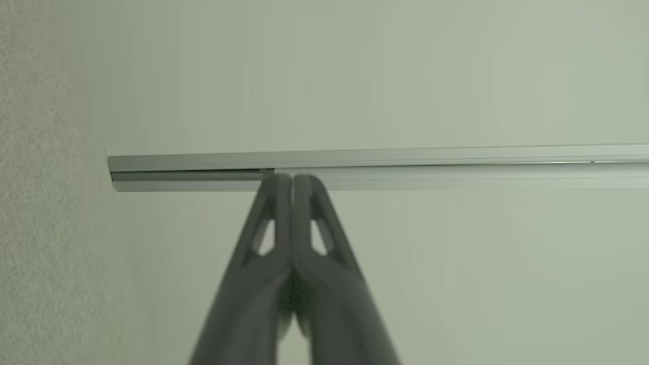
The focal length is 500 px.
**Question:** Which is farther away in this picture, point (256, 157) or point (604, 276)? Format: JSON
**Answer:** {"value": "point (604, 276)"}

**Question:** When you look at this picture and think about how far things are from the camera, which would you say is nearer, point (119, 270) or the metal rail located at (521, 163)? Format: JSON
**Answer:** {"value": "point (119, 270)"}

**Question:** How far does the camera sit from point (31, 311)? Measure in inches. Format: JSON
**Answer:** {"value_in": 11.0}

**Question:** How far is the metal rail located at (521, 163) located from point (119, 270)? Measure in inches. Format: JSON
**Answer:** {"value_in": 23.6}

